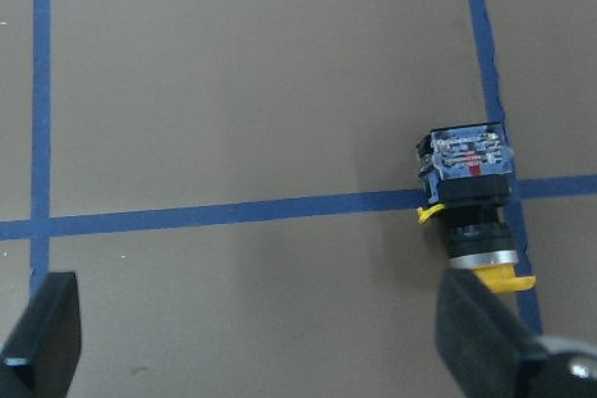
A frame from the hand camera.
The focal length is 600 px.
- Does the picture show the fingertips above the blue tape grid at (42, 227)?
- No
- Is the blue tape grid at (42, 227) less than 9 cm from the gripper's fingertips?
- No
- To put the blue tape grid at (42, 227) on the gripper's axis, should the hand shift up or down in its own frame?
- Down
